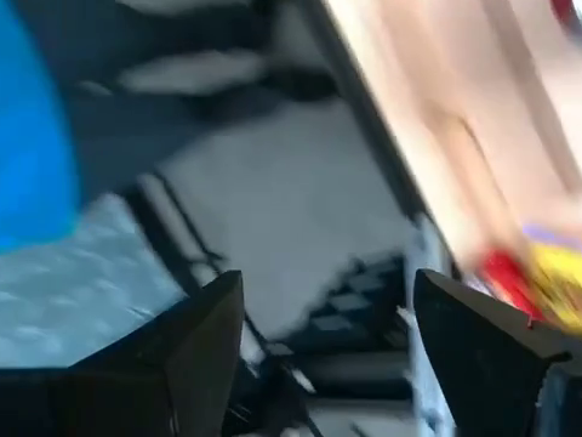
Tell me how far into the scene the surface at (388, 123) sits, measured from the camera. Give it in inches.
11.0
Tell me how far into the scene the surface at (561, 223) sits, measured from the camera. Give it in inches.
9.5
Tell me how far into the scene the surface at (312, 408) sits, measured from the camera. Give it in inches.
17.5
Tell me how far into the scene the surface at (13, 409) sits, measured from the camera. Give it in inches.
1.4
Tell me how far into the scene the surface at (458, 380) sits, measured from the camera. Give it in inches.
3.2
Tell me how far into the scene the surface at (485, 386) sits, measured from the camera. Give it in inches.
2.9
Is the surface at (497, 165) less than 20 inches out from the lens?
yes
